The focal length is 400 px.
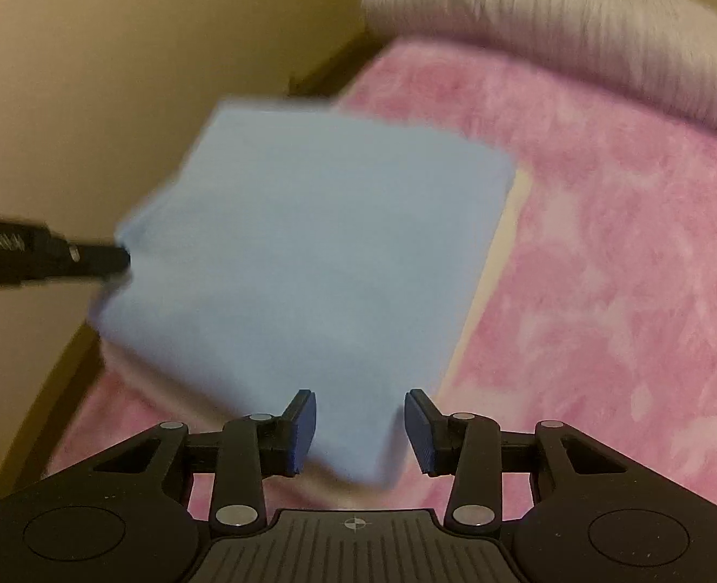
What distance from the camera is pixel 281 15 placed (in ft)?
3.756

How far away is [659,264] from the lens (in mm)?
238

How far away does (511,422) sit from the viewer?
19.4 centimetres

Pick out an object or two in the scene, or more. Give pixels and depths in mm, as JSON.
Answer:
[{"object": "pink blanket", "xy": [626, 306], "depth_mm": 224}, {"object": "cream wall", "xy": [113, 63], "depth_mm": 781}, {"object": "folded light blue cloth", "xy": [302, 252], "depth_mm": 213}]

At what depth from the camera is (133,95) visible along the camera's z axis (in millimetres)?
877

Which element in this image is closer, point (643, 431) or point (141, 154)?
point (643, 431)

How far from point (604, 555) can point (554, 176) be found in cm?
31.6

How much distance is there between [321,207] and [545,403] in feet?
0.548

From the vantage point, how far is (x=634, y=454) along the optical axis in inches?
6.72

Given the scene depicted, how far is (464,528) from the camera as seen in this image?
0.054 metres

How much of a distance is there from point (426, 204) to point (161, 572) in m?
0.216

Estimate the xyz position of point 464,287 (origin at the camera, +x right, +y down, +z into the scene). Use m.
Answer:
(0.058, -0.002, 0.213)

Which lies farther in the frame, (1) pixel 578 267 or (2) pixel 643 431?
(1) pixel 578 267

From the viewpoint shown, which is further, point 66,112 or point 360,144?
point 66,112

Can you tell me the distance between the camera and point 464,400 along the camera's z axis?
20.4 centimetres

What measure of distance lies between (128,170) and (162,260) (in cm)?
98.2

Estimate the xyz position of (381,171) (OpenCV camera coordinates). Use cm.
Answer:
(1.4, -7.3, 23.6)

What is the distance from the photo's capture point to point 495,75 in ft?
1.295
